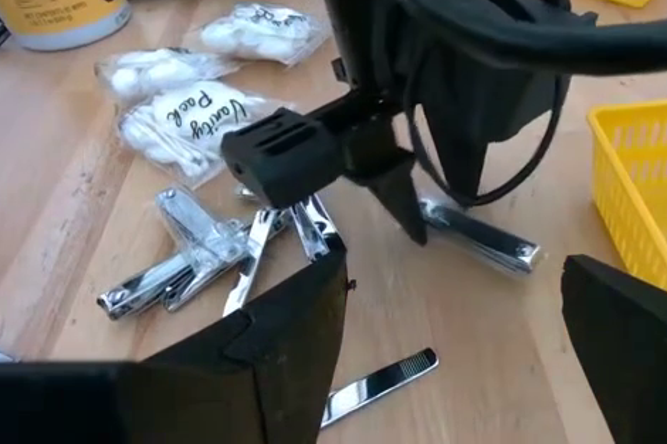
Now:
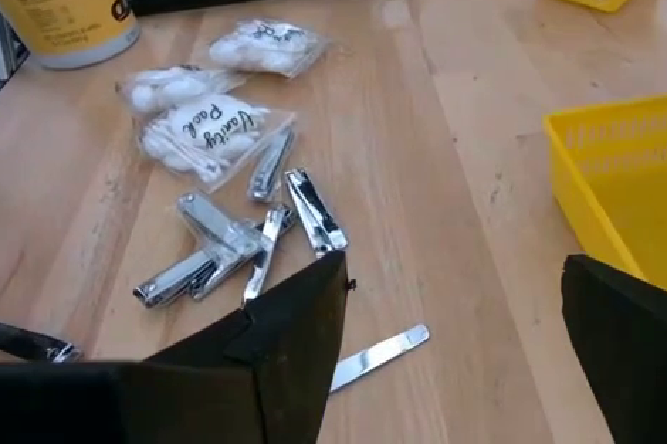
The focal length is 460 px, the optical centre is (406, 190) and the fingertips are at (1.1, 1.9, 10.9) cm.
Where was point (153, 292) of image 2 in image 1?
[121, 301]
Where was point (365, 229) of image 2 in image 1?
[366, 234]
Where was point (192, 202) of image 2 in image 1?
[172, 198]
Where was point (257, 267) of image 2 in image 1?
[242, 275]
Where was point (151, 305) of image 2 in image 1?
[116, 316]
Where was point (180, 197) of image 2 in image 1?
[160, 193]
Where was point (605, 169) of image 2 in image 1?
[655, 175]
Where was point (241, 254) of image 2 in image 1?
[224, 260]
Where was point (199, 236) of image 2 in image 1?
[178, 237]
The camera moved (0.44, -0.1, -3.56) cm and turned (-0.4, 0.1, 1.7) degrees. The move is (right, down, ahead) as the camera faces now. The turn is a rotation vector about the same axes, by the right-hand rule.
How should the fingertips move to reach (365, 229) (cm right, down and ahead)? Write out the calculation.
Same point in image 1: (366, 234)
Lens distortion: small
With the camera's turn undone = (366, 234) rotated by (0.4, -0.1, -1.7) degrees = (366, 232)
Parallax in y = 232 - 229 = 3 px, too small to triangulate
Depth by eye ~ 30.4 cm
Right of the camera = (x - centre x) * depth / focal length = (365 - 406) * 30.4 / 460 = -2.7 cm
Down from the camera = (y - centre y) * depth / focal length = (229 - 190) * 30.4 / 460 = 2.6 cm
Offset = (right, down, depth) - fingertips = (-2.7, 2.6, 30.4) - (1.1, 1.9, 10.9) = (-3.8, 0.7, 19.5) cm
Would closing now pinch that exact spot? no
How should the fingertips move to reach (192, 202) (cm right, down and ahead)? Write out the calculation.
Same point in image 1: (172, 198)
Lens distortion: small
With the camera's turn undone = (172, 198) rotated by (0.4, -0.1, -1.7) degrees = (171, 202)
Parallax in x = 171 - 192 = -21 px
Pixels from centre = 171 - 406 = -235 px
Depth = (focal length * move right - pixels from centre * move ahead) / parallax = (460 * 0.44 - (-235) * (-3.56)) / (-21) = (202.4 - 836.6) / (-21) = -634.2 / (-21) = 30.2 cm
Right of the camera ~ -14.2 cm
Down from the camera ~ 0.8 cm
Offset = (right, down, depth) - fingertips = (-14.2, 0.8, 30.2) - (1.1, 1.9, 10.9) = (-15.3, -1.1, 19.3) cm
Would closing now pinch that exact spot? no
